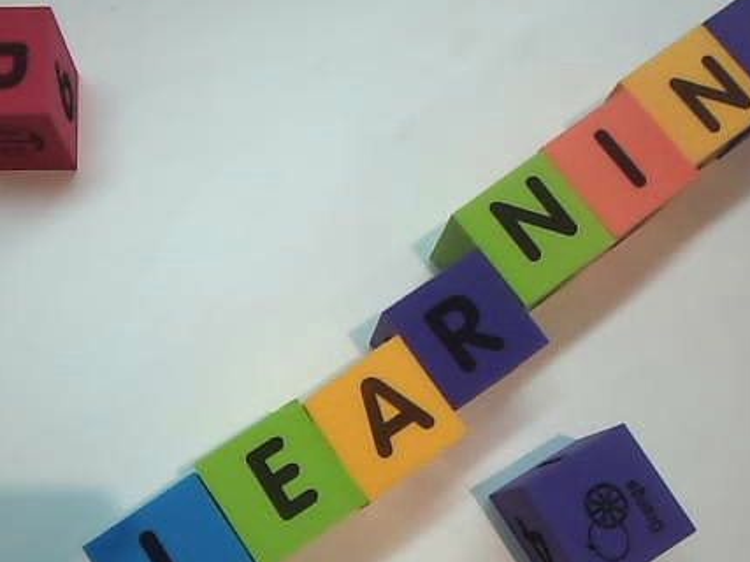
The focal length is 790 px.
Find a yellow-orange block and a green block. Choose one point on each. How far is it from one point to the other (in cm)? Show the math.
Yellow-orange block: at (383, 415), depth ≈ 31.4 cm
Green block: at (278, 480), depth ≈ 30.5 cm
Offset in the image plane ≈ 4.8 cm
Depth offset = 31.4 − 30.5 = 0.9 cm
Total distance = √(offset in the image plane² + depth offset²) = √(4.8² + 0.9²) = 4.9 cm
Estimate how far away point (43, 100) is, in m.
0.33
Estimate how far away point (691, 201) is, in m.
0.40
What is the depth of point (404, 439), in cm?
31.3
